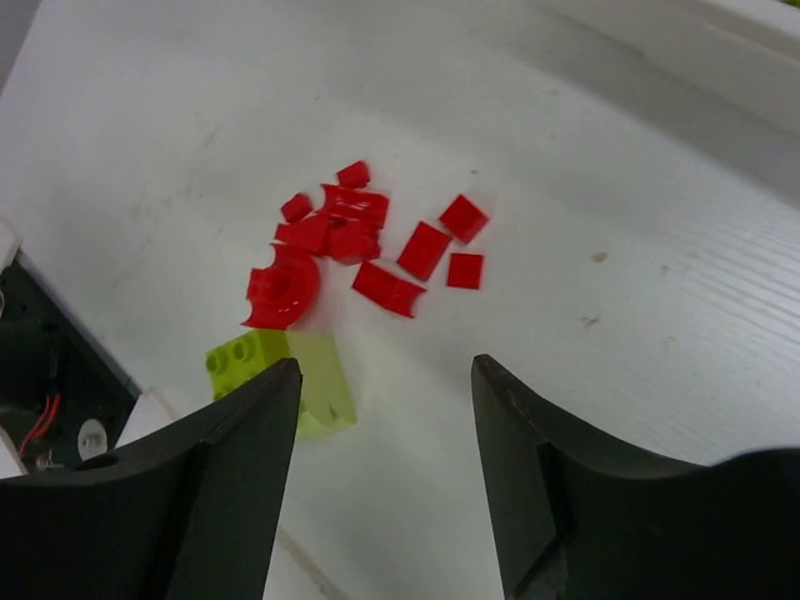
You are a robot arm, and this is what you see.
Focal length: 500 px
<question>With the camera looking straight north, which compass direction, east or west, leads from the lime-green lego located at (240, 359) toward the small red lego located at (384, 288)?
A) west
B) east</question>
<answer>B</answer>
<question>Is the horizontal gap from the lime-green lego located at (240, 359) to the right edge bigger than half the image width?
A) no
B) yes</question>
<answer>B</answer>
